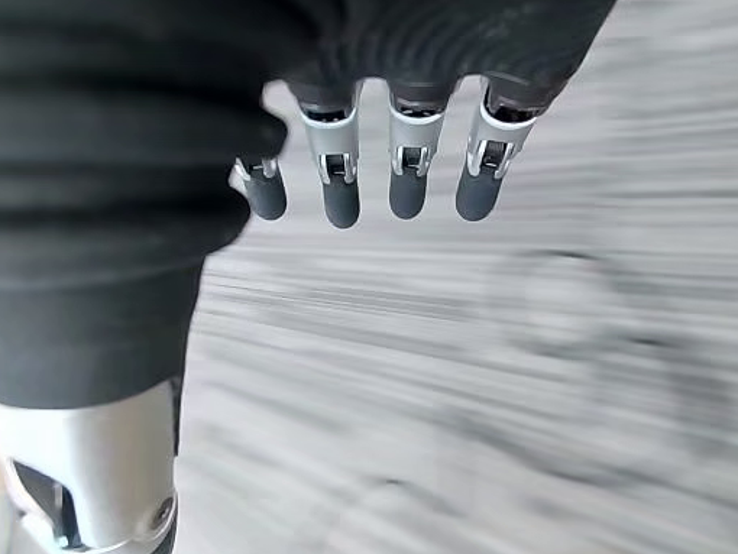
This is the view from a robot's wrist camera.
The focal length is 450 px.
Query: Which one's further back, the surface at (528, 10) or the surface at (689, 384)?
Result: The surface at (689, 384) is the farther one.
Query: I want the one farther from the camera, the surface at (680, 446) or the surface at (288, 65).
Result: The surface at (680, 446), I'd say.
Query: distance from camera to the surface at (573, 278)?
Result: 65.8 centimeters from the camera.
